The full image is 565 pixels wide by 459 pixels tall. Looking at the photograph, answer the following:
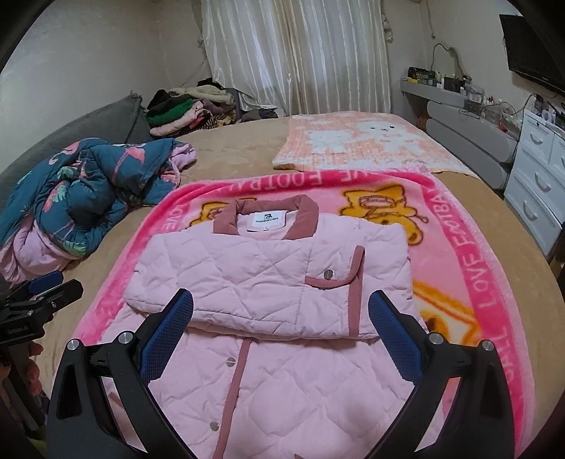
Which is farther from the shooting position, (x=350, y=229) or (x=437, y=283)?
(x=350, y=229)

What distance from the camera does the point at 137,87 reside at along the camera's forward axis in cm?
157.5

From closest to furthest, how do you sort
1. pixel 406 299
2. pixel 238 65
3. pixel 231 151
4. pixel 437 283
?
pixel 406 299 → pixel 437 283 → pixel 231 151 → pixel 238 65

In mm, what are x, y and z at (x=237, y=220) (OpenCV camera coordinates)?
(-102, -27, 505)

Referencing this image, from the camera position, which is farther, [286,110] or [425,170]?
[286,110]

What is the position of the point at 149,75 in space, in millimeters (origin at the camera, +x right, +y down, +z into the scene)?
(-1565, -1854, 1707)

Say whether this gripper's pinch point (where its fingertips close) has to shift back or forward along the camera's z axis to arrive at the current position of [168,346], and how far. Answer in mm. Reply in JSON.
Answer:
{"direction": "back", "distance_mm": 53}

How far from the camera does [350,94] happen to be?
6.918 ft

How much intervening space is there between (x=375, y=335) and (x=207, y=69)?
116.37 inches

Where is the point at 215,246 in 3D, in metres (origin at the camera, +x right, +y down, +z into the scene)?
(-0.114, 0.025, 0.364)

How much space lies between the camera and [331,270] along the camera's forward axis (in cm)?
29.8

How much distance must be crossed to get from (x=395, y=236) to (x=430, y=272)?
0.335 ft

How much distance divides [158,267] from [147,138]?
1.903m

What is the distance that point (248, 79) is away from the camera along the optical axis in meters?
2.112

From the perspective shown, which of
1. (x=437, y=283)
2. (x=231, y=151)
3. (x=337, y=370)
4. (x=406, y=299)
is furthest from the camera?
(x=231, y=151)

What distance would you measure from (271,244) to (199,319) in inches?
6.38

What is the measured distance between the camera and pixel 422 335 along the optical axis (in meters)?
0.066

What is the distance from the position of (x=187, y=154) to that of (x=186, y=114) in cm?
107.2

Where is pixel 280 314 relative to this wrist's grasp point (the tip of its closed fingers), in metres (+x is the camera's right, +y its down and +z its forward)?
(-0.002, 0.070, 0.134)

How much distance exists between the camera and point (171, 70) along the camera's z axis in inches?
76.48

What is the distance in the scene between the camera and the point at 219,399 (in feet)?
0.675

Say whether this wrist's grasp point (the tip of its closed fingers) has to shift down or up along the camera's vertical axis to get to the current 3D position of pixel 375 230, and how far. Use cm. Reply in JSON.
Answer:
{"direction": "up", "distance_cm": 3.8}

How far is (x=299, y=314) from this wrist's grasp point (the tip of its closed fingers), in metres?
0.148

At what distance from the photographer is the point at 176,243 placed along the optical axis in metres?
0.394

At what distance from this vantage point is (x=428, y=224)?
0.406 m

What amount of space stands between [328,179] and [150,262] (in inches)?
18.81

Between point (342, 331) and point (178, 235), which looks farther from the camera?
point (178, 235)
